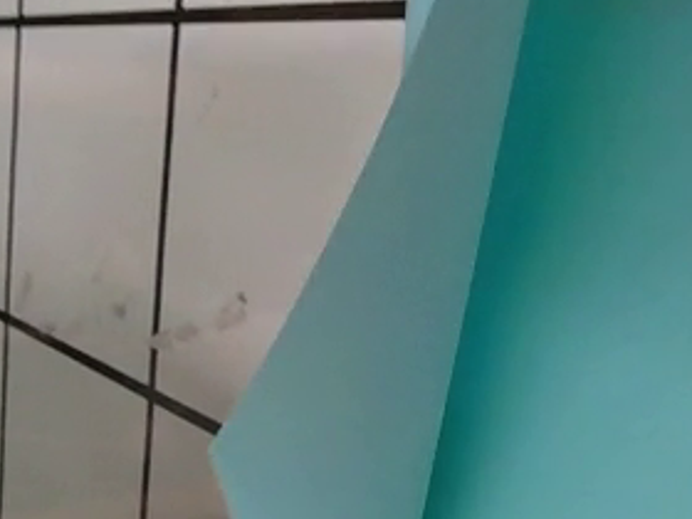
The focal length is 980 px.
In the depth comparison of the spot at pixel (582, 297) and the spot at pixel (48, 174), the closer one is the spot at pixel (582, 297).
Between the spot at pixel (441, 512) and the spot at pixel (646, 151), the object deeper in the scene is the spot at pixel (441, 512).
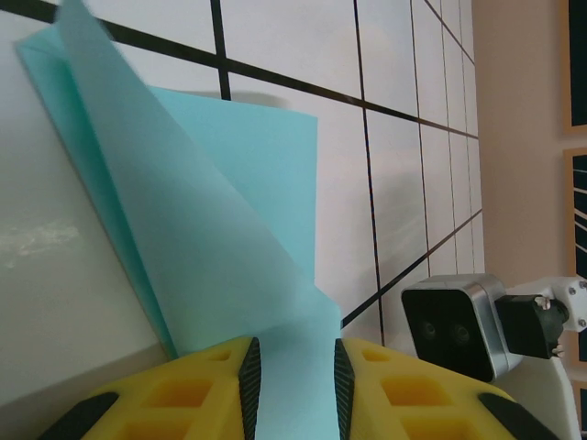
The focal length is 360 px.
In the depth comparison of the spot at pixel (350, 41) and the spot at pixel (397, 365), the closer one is the spot at pixel (397, 365).
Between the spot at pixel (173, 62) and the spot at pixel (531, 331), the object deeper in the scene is the spot at pixel (531, 331).
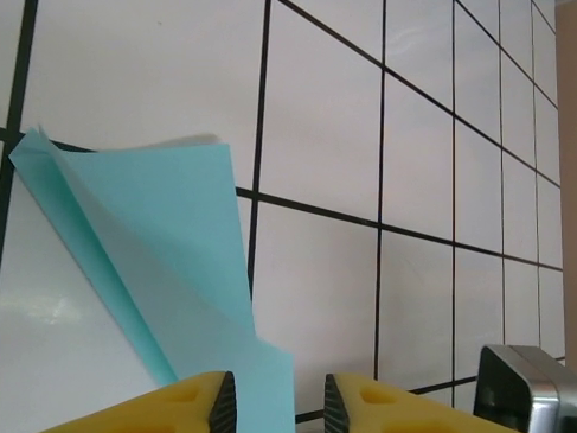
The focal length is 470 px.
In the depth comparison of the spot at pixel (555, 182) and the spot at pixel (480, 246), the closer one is the spot at pixel (480, 246).
